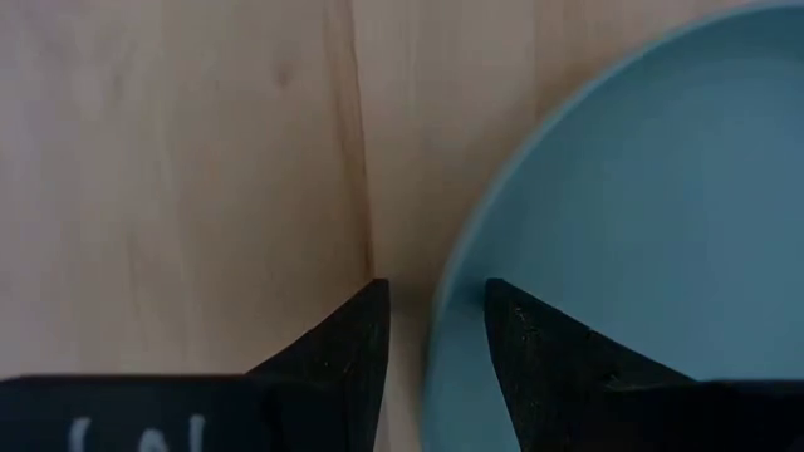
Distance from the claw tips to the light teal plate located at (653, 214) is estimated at 0.067m.
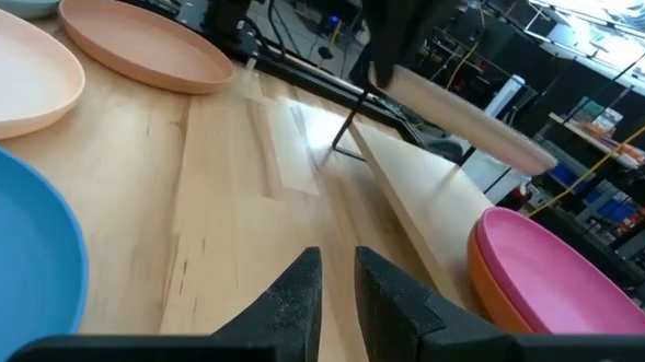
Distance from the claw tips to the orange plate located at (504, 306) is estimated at 0.145m.
